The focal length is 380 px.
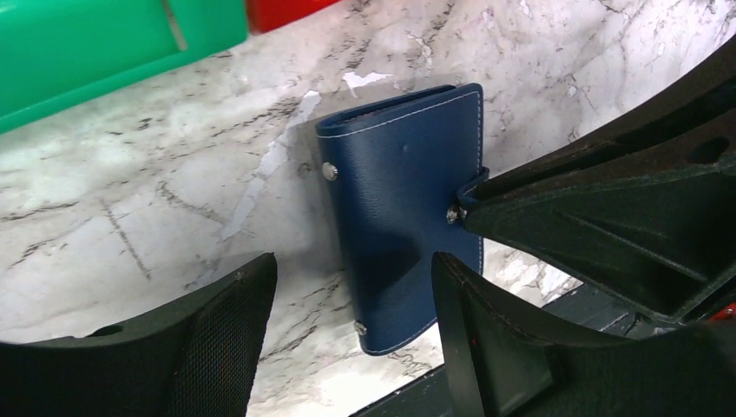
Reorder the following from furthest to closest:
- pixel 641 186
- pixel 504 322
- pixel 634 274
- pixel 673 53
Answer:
1. pixel 673 53
2. pixel 634 274
3. pixel 641 186
4. pixel 504 322

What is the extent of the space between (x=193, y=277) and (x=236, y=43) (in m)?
0.088

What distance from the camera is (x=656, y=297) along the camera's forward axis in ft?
0.438

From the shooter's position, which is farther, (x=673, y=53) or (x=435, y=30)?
(x=673, y=53)

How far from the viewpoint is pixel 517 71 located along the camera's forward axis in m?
0.180

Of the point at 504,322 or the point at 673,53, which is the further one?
the point at 673,53

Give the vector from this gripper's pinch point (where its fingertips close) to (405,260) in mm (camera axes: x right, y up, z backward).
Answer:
(21, -1, -7)

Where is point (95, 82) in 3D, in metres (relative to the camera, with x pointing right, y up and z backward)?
(-0.058, 0.028, -0.078)

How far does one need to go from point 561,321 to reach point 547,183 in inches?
2.67

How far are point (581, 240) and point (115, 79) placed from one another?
5.90 inches

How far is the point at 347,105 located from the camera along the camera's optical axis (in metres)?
0.144

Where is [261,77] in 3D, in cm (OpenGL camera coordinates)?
(-3.7, 4.5, -12.6)

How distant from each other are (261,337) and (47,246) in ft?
0.231

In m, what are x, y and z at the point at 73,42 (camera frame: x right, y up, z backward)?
(-0.055, 0.032, -0.069)

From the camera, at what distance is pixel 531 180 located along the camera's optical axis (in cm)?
14.5

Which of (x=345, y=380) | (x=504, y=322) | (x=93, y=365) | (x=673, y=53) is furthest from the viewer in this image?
(x=673, y=53)

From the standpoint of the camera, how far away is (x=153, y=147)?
0.117 meters

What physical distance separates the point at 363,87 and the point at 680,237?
0.393ft

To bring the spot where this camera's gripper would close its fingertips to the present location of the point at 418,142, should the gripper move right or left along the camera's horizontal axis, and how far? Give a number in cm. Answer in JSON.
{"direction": "right", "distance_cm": 2.5}

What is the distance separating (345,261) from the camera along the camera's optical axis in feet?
0.490

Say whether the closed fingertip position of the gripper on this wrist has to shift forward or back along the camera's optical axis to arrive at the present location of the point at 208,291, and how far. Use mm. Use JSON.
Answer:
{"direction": "back", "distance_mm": 50}

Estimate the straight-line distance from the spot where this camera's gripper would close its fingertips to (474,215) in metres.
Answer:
0.052

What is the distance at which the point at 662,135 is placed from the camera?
0.121m

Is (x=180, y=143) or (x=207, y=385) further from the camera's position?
(x=180, y=143)

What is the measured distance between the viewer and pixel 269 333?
6.45 inches

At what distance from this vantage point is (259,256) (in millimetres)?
135

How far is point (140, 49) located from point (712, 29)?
1.114ft
